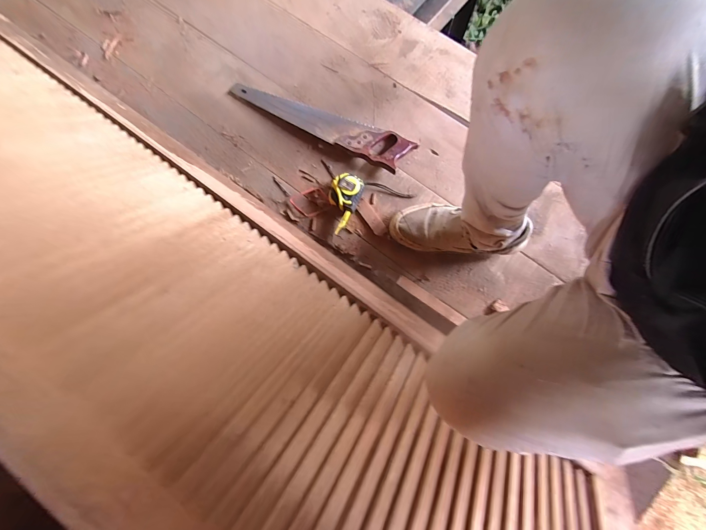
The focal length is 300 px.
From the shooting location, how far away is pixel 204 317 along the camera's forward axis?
0.46 meters

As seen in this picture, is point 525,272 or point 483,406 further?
point 525,272

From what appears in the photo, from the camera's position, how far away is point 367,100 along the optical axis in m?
0.74

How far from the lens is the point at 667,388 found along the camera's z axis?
0.972 ft

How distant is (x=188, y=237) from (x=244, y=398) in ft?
1.01

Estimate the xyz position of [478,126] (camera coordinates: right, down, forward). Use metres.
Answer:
(0.147, -0.163, 0.354)

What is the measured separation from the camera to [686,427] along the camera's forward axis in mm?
289

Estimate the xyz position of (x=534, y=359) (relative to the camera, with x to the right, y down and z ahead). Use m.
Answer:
(0.202, 0.105, 0.335)

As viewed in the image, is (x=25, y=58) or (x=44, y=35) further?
(x=44, y=35)

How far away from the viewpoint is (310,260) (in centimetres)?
61.1

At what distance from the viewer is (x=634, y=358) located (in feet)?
1.01

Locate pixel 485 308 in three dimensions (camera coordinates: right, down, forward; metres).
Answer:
(0.285, 0.093, 0.649)

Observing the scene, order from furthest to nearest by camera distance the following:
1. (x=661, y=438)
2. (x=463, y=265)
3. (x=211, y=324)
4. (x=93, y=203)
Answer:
(x=463, y=265)
(x=93, y=203)
(x=211, y=324)
(x=661, y=438)

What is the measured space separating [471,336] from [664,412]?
186 millimetres

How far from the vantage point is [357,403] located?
45.7 cm

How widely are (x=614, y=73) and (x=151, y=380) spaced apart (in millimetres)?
564

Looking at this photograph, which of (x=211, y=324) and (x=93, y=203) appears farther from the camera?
(x=93, y=203)

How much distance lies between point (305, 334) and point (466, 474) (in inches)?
12.60

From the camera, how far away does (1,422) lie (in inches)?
11.45

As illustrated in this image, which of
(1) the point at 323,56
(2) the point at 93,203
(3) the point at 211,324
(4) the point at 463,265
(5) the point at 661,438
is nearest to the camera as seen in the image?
(5) the point at 661,438

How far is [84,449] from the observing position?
304 millimetres

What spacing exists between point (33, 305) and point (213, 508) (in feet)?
1.11

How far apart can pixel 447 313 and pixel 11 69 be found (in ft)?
3.57
